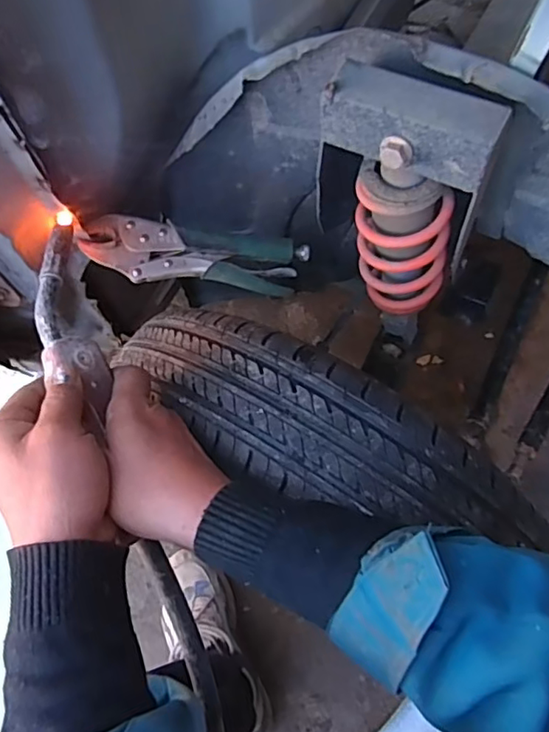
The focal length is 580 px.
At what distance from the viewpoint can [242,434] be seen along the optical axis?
0.427 m

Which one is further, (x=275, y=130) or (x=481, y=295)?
(x=481, y=295)

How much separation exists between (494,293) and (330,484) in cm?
44.9

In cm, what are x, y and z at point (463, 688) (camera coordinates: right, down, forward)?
(10.1, 17.2, 30.9)

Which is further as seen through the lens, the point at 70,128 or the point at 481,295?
the point at 481,295

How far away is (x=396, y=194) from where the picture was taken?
43.5 centimetres

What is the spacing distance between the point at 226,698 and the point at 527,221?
1.990 ft

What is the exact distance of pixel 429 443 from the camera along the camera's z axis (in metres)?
0.422

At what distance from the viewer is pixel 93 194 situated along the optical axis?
0.483m

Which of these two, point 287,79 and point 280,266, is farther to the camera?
point 280,266

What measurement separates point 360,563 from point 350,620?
0.105 feet

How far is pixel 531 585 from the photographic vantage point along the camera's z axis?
0.310 m

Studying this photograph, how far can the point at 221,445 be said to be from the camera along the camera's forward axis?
0.430m

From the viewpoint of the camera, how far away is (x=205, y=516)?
0.353 meters

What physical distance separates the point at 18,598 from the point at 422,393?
755mm

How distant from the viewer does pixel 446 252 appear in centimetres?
52.8

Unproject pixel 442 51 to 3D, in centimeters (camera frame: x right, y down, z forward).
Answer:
(11.7, -22.0, 40.5)

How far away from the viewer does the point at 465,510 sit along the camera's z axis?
0.417 m

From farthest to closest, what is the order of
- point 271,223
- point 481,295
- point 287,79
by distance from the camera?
point 481,295 → point 271,223 → point 287,79

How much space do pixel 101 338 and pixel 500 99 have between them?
527mm

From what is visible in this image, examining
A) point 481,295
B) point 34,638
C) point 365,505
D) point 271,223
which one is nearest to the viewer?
point 34,638

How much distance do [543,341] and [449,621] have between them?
2.572ft

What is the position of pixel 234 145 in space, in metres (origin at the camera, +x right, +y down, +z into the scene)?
(-0.041, -0.226, 0.595)
